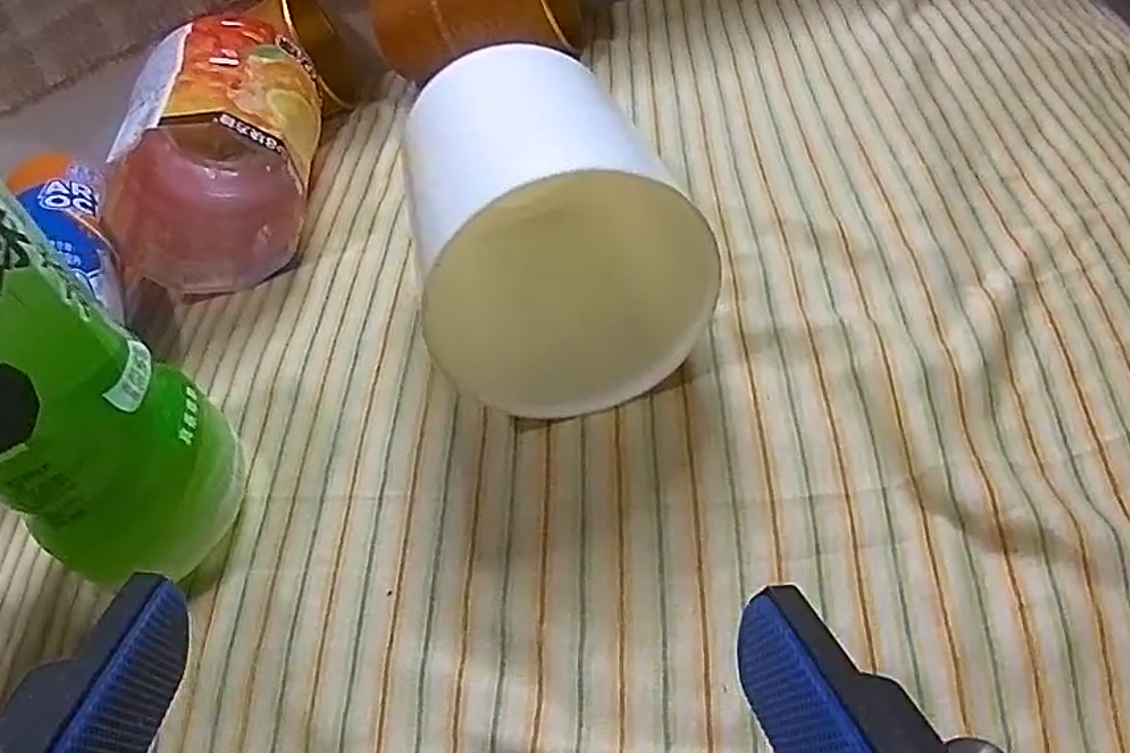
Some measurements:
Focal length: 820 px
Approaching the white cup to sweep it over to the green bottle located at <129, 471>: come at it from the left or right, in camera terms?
Right.
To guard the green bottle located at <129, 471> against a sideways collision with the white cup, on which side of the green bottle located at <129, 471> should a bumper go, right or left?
Right.
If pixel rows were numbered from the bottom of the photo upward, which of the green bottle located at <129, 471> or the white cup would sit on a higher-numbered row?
The white cup.
